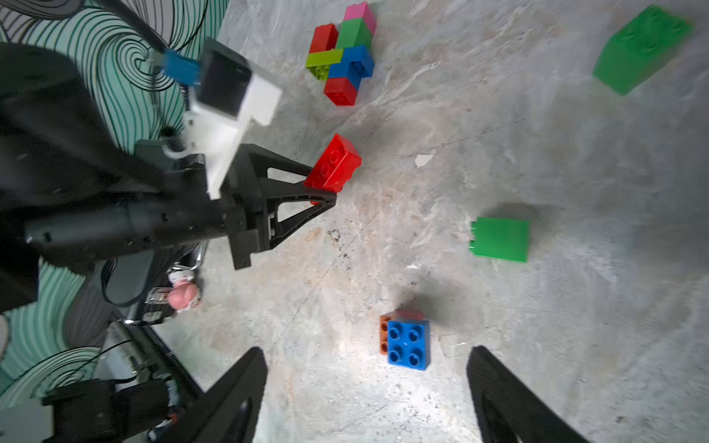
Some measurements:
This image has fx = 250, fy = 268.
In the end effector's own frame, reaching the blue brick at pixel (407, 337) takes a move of 1.4 inches right, 3.2 inches down and 3.0 inches forward.
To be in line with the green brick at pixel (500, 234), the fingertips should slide 4.5 inches right.
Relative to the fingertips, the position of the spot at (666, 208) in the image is higher.
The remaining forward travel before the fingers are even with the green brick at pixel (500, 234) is 4.7 inches.
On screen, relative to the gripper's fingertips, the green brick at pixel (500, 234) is higher.
